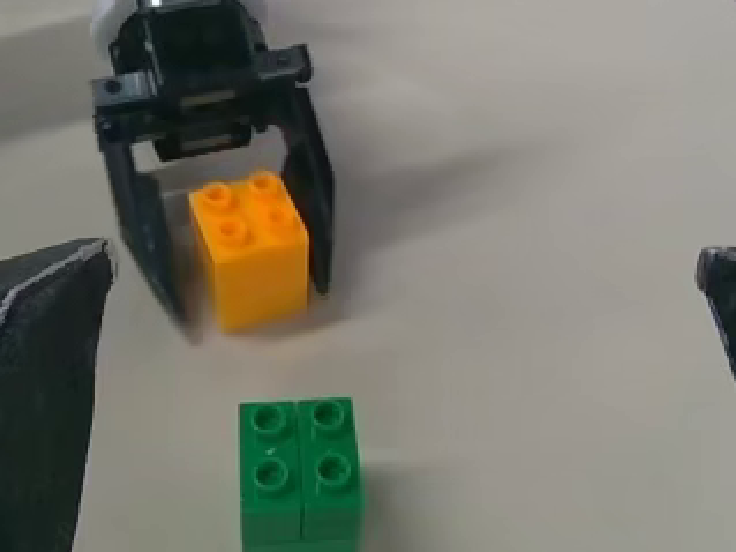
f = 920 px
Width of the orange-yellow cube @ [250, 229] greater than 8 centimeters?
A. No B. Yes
A
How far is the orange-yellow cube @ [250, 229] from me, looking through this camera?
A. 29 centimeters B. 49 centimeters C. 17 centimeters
A
